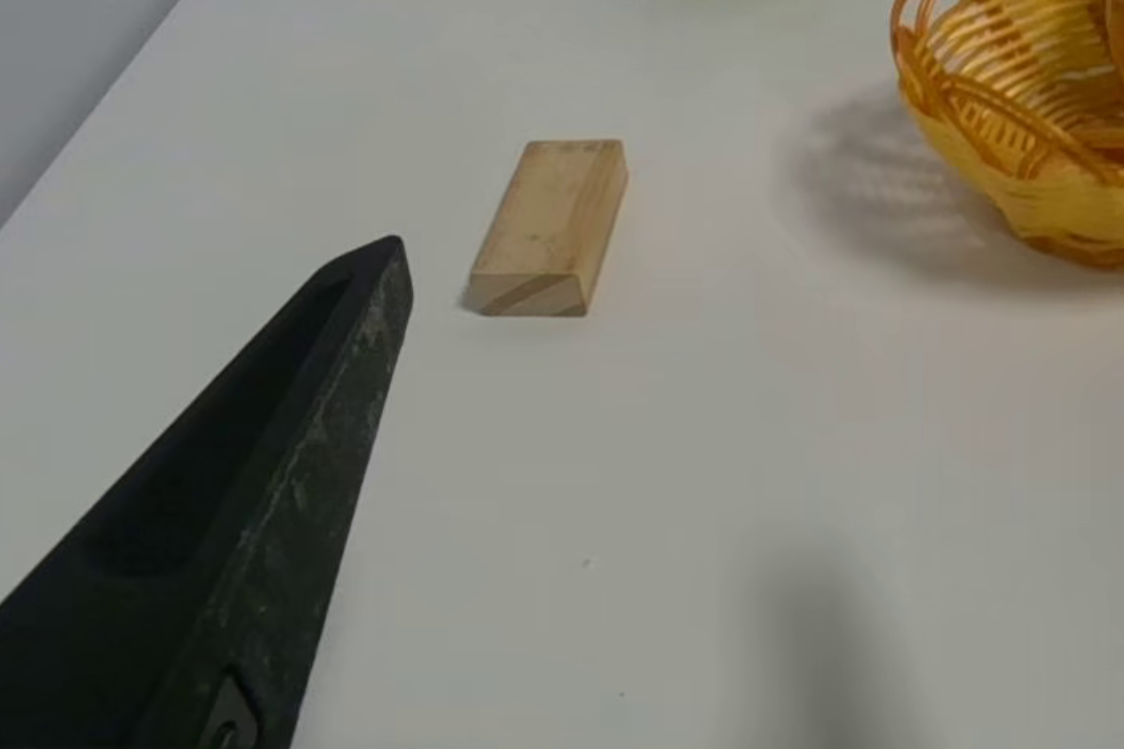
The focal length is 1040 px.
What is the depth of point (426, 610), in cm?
21.8
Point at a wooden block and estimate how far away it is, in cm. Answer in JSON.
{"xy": [535, 271], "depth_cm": 27.0}
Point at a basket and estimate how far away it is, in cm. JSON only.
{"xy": [1105, 183], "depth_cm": 23.4}
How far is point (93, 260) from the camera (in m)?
0.327
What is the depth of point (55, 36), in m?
0.396
